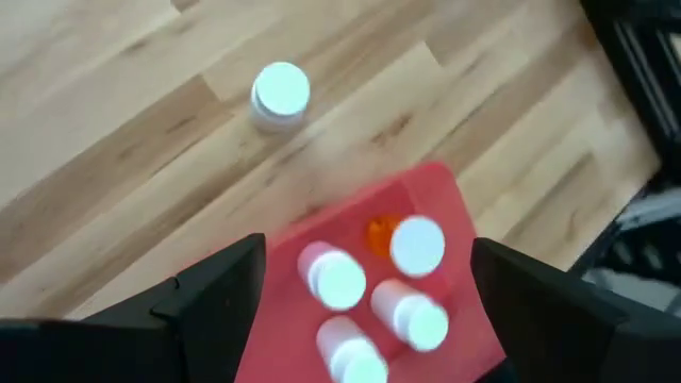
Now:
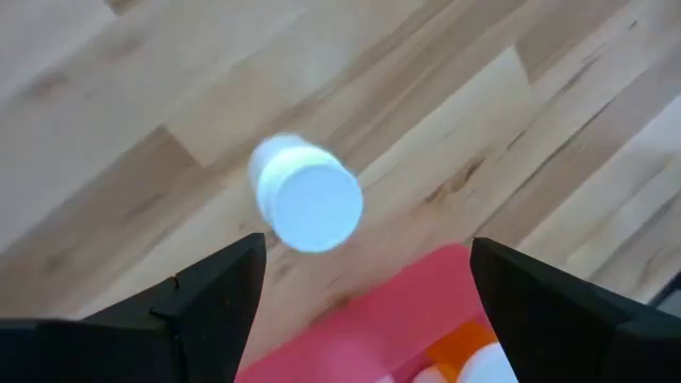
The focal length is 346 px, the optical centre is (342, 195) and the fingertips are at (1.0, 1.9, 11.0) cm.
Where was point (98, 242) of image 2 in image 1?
[150, 144]
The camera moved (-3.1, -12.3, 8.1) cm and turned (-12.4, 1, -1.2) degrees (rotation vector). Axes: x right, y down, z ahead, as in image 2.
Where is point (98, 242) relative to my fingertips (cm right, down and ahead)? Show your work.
In image 1: (150, 144)
Lens distortion: small
Without the rotation = (150, 144) rotated by (12.4, -1, 1.2) degrees = (132, 58)
Shift in y = 58 − 242 = -184 px
Pixels from centre = 58 − 195 = -137 px
Depth = (focal length × move down − pixels from centre × move ahead) / shift = (346 × (-12.3) − (-137) × 8.1) / (-184) = (-4255.8 − (-1109.7)) / (-184) = -3146.1 / (-184) = 17.1 cm
Right of the camera = (x − centre x) × depth / focal length = (98 − 342) × 17.1 / 346 = -12.1 cm
Down from the camera = (y − centre y) × depth / focal length = (242 − 195) × 17.1 / 346 = 2.3 cm
From the fingertips = (right, down, depth) − fingertips = (-12.1, 2.3, 17.1) − (1.0, 1.9, 11.0) = (-13.1, 0.4, 6.1) cm
Between the fingers? no
